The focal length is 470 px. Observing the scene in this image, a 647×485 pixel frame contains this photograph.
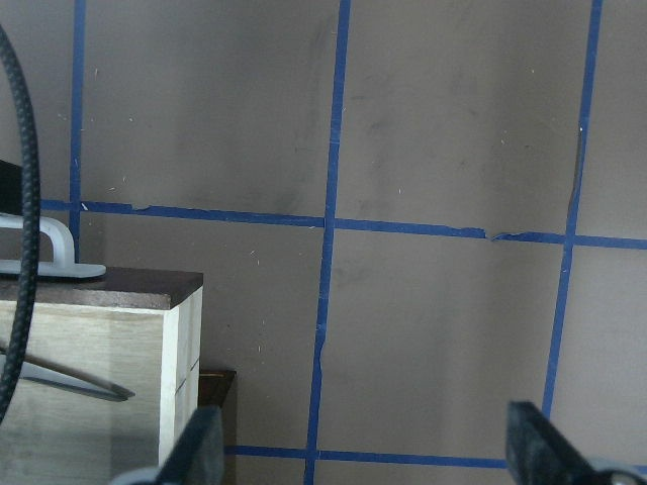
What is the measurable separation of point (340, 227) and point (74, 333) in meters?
0.244

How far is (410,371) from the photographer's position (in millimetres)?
477

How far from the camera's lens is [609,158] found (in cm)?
45.7

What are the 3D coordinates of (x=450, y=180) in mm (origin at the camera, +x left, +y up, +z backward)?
(-118, 58, -457)

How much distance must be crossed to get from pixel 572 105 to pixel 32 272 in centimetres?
46.4

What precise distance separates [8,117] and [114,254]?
0.530 feet

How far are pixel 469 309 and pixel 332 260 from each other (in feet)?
0.485

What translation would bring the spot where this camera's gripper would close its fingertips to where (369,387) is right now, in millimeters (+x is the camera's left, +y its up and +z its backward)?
(-30, -91, -319)

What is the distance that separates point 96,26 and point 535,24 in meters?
0.412

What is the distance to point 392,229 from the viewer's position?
0.461 meters

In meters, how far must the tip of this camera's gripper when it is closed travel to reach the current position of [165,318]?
0.180

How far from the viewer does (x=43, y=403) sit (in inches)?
13.15

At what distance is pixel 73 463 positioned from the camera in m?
0.345

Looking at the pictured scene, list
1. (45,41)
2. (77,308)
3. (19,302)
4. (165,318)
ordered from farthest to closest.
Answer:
(45,41), (77,308), (165,318), (19,302)

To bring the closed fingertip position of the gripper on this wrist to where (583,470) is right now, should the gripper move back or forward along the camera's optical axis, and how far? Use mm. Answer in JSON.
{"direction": "back", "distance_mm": 50}

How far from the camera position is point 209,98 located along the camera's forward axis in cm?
44.3

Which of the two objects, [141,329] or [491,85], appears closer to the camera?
[141,329]

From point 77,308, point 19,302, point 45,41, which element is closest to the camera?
point 19,302

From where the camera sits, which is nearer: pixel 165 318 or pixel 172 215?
pixel 165 318

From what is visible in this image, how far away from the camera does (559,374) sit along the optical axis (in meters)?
0.482

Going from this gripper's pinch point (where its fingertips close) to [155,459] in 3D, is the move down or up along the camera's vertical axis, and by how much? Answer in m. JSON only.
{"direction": "down", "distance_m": 0.102}

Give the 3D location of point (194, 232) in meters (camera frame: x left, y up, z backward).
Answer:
(0.132, 0.006, -0.457)

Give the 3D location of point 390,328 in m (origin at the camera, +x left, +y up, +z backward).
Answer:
(-0.062, -0.090, -0.472)

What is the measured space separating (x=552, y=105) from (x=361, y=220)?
21.5cm

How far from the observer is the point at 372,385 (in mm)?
478

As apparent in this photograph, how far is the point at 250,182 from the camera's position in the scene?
452 millimetres

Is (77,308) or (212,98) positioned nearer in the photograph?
(77,308)
